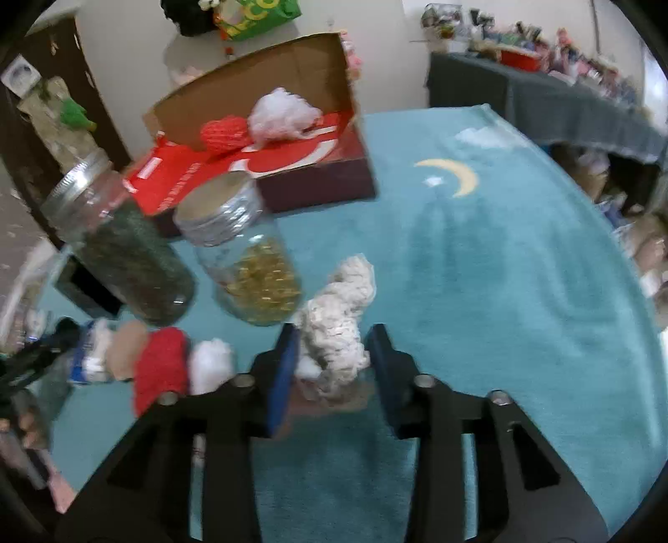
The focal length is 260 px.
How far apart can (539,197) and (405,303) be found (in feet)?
0.53

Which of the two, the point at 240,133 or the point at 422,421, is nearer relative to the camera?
the point at 422,421

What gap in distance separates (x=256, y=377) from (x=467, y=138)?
0.31 m

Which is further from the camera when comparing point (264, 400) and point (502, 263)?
point (502, 263)

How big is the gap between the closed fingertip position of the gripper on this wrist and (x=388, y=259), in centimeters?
6.0

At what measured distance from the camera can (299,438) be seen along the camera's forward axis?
100 mm

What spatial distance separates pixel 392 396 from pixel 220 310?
13.0 cm

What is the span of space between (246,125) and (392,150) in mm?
226

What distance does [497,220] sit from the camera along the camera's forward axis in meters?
0.16

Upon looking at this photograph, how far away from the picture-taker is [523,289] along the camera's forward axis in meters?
0.12

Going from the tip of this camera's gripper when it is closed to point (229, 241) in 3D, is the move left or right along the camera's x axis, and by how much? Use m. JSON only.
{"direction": "left", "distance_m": 0.044}

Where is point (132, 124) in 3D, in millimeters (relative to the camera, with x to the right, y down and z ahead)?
(-1233, -880, 1051)

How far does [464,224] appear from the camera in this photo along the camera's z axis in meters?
0.16

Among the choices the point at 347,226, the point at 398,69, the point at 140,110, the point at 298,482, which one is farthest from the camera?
the point at 140,110

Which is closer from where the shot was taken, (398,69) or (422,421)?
(422,421)

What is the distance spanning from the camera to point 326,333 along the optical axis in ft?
0.32

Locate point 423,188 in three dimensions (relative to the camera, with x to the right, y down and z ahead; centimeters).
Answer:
(7.6, -6.4, 19.6)

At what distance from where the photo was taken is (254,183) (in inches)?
4.15

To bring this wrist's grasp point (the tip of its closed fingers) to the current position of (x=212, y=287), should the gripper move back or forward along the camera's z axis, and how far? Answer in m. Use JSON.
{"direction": "forward", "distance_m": 0.047}

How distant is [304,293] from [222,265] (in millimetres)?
59

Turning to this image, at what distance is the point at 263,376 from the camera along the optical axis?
0.262 ft

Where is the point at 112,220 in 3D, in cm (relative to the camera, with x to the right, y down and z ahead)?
(-12.5, -2.6, 10.6)

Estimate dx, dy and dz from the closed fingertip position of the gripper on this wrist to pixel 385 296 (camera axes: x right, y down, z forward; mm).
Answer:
(29, -20, 11)

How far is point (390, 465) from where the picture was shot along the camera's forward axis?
8.3 cm

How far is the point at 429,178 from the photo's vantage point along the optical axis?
204 millimetres

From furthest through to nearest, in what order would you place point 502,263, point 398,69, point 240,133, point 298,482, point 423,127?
1. point 398,69
2. point 240,133
3. point 423,127
4. point 502,263
5. point 298,482

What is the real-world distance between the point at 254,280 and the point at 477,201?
6.68 inches
